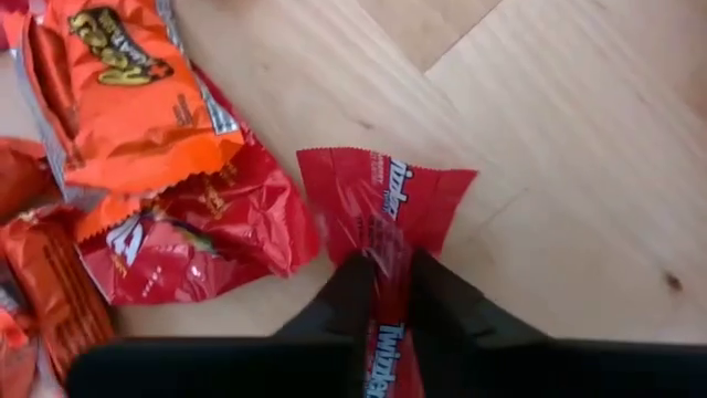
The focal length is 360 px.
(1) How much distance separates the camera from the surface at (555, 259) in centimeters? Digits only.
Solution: 9.6
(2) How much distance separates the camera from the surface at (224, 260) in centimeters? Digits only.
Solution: 8.9
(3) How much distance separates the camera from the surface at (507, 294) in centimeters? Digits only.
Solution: 9.9
